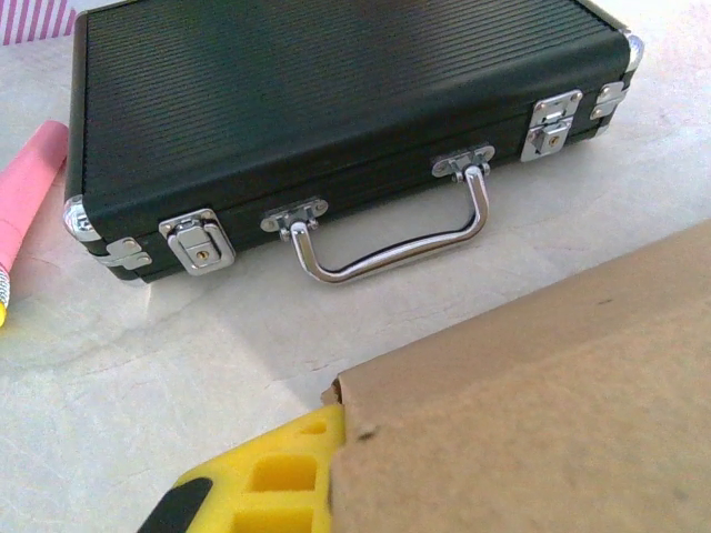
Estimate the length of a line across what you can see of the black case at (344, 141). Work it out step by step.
True span ≈ 28.1 cm
Edge pixels: (70, 141), (581, 141)
Span in pixels = 581 - 70 = 511 px
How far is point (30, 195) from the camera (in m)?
0.27
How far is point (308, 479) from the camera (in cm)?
7.2
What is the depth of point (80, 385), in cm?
21.6
